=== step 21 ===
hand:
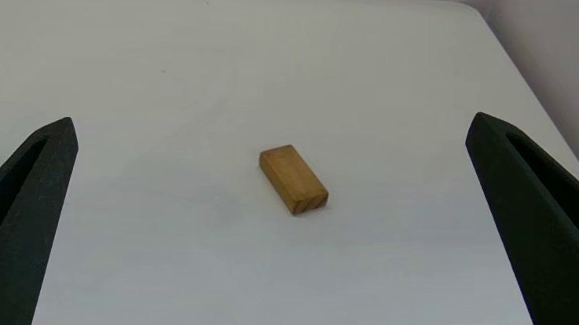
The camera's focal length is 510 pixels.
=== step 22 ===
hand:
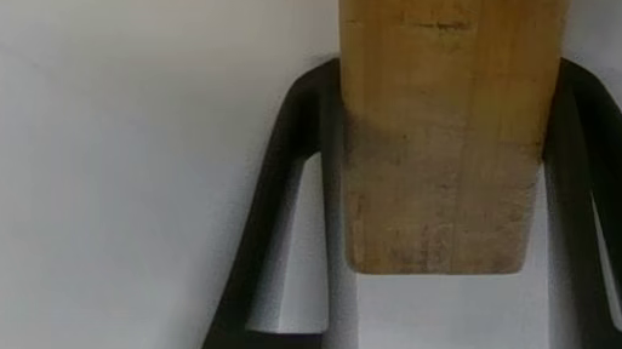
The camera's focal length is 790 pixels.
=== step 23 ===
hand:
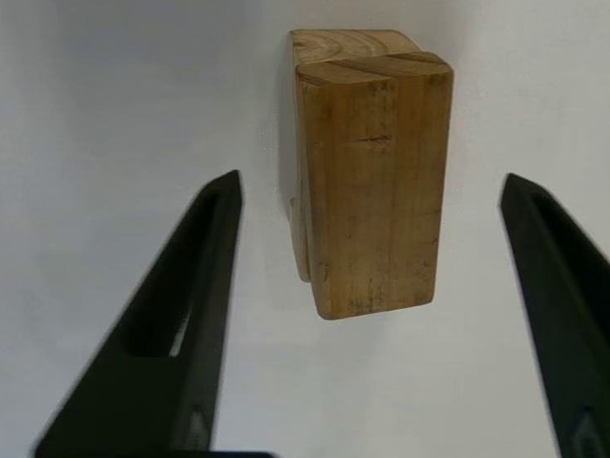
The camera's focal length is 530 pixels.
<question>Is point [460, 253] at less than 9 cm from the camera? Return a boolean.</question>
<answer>false</answer>
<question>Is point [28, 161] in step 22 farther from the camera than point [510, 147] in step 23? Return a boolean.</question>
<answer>false</answer>
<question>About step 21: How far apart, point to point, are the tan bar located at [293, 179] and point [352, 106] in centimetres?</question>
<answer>~14.0 cm</answer>
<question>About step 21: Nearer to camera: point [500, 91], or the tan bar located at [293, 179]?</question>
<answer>the tan bar located at [293, 179]</answer>
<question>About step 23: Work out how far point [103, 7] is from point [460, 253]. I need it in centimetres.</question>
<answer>~16.1 cm</answer>
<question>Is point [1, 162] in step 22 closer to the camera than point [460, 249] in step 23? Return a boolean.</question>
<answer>true</answer>
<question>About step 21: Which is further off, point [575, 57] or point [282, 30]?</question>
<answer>point [282, 30]</answer>
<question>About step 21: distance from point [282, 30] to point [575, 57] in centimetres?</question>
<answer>~29.0 cm</answer>
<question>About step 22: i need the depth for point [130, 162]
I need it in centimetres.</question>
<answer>~15.8 cm</answer>
